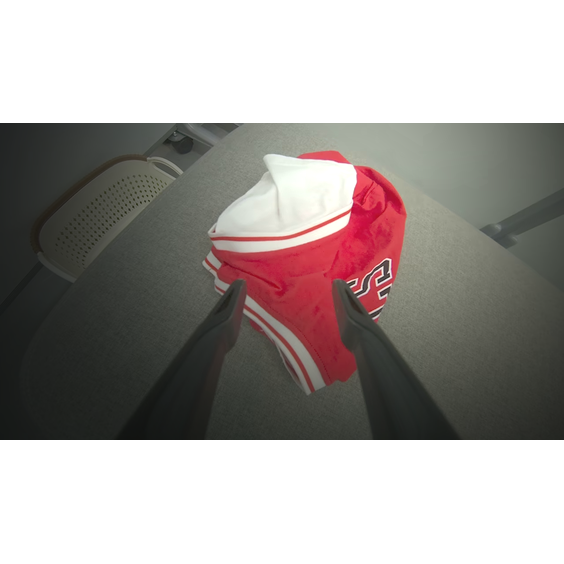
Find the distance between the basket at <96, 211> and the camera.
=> approximately 46.9 cm
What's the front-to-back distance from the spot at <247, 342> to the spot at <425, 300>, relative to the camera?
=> approximately 5.3 cm
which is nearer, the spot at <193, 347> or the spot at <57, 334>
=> the spot at <193, 347>
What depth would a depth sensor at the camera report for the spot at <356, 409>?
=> approximately 20.0 cm
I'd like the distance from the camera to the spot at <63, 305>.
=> approximately 19.4 cm
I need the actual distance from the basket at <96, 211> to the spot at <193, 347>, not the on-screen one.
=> approximately 58.3 cm
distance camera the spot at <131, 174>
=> approximately 49.7 cm
